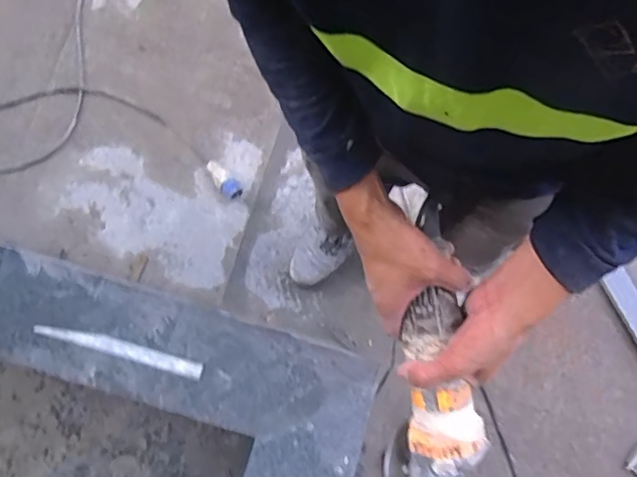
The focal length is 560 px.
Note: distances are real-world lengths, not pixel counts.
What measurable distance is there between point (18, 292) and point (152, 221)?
0.517 meters

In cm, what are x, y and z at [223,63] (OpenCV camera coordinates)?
(-26.2, -48.7, 155.7)

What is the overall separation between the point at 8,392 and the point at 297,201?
3.167ft

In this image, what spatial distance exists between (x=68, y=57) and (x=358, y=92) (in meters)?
1.409

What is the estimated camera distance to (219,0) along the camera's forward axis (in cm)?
159.5

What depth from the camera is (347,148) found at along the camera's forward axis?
0.483 meters

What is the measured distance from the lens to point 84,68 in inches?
61.21

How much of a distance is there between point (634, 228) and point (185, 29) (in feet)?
4.656

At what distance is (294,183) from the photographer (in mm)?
1510

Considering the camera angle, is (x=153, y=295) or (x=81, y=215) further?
(x=81, y=215)

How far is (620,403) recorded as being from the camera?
1.498m

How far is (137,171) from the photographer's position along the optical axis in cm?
150.0

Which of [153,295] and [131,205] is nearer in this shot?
[153,295]

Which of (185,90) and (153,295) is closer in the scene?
(153,295)

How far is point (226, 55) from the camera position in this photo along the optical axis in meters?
1.560

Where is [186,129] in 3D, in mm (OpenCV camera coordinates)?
(-359, -296, 1529)

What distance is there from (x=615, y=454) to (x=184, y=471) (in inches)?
45.52

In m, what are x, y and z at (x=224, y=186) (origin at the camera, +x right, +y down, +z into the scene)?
(-0.245, -0.136, 1.470)

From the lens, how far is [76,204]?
1486mm

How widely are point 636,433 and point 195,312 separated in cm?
122.7

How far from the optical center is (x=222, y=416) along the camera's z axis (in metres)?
0.974
